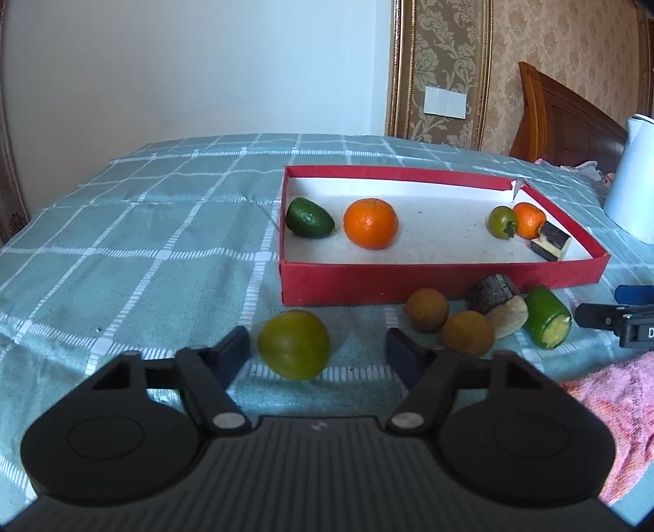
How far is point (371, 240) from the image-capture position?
9.16 inches

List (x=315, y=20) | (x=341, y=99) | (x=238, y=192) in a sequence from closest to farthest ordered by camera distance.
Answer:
1. (x=238, y=192)
2. (x=315, y=20)
3. (x=341, y=99)

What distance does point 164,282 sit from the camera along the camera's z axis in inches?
8.10

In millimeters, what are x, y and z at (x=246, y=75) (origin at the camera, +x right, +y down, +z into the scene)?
(-201, -513, 728)

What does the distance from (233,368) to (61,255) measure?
0.830 ft

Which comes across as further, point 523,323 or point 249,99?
point 249,99

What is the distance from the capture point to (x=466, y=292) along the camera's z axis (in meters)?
0.188

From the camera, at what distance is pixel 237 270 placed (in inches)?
8.71

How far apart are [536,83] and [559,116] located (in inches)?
8.33

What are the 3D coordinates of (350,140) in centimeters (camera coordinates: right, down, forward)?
(6.8, -24.5, 60.0)

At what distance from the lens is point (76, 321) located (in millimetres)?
161

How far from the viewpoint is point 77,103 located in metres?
0.599

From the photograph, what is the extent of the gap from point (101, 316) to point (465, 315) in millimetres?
232

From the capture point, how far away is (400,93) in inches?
30.47

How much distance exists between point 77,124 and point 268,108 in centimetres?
60.2

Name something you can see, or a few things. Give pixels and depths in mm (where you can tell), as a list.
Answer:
- red tray (442, 282): 183 mm
- pink towel (613, 405)
- teal checked cloth (143, 254): 235 mm
- yellow-green round fruit (294, 345): 135 mm
- dark green fruit (310, 218): 244 mm

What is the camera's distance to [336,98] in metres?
0.830

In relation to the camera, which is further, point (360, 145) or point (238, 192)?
point (360, 145)
